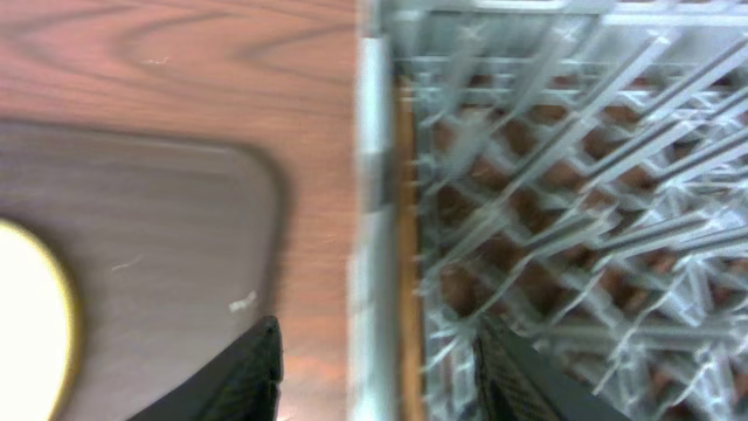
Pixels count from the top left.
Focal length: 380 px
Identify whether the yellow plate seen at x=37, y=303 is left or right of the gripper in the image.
left
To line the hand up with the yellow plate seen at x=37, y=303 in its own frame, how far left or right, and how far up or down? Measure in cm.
left 21.1; down 8.2
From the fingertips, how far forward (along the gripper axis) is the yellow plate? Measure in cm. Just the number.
11.8
